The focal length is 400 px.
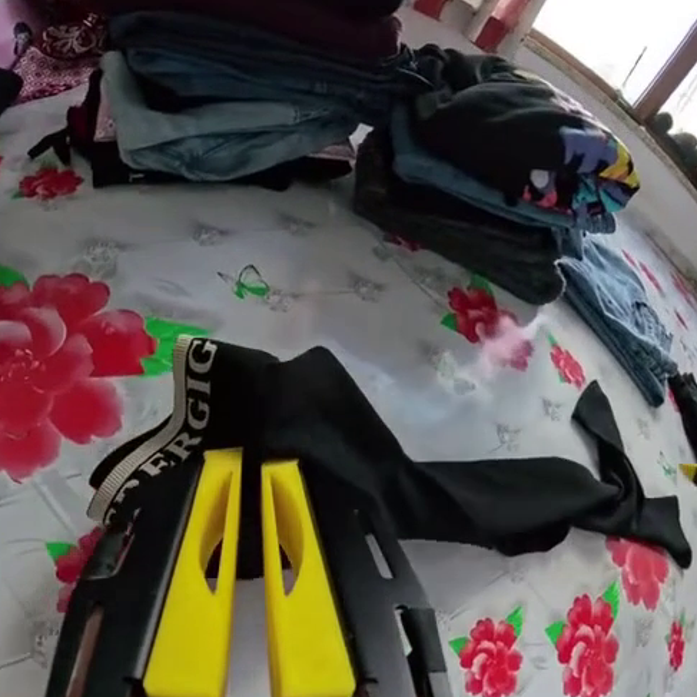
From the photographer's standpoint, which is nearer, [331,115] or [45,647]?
[45,647]

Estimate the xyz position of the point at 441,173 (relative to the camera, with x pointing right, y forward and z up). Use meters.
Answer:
(0.139, 0.571, 0.253)

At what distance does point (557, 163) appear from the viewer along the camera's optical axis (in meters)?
0.510

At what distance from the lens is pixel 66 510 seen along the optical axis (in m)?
0.250

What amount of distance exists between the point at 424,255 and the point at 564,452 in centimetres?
37.6

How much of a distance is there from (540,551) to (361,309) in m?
0.375

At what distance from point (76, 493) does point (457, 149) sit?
0.604 meters

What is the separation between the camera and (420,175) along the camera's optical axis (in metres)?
0.574

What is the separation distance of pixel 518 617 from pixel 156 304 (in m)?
0.532

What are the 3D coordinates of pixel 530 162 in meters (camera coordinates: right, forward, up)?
(0.256, 0.524, 0.264)

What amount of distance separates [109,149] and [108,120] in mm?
45

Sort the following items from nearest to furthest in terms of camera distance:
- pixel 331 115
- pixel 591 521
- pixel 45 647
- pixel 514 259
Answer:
pixel 45 647, pixel 591 521, pixel 331 115, pixel 514 259

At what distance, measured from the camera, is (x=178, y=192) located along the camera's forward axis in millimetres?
535

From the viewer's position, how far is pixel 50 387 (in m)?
0.303

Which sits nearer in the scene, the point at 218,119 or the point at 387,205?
the point at 218,119

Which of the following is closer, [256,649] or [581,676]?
[256,649]

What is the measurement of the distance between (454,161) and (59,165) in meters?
0.570

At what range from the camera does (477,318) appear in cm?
64.1

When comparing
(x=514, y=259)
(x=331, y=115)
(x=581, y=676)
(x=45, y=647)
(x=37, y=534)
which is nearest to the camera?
(x=45, y=647)

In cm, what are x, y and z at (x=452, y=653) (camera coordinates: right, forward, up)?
(11.9, 31.6, -28.4)

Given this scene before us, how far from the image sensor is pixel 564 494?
0.458 m

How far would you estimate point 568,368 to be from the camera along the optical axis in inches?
27.40

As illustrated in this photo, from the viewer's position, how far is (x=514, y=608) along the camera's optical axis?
1.229 feet
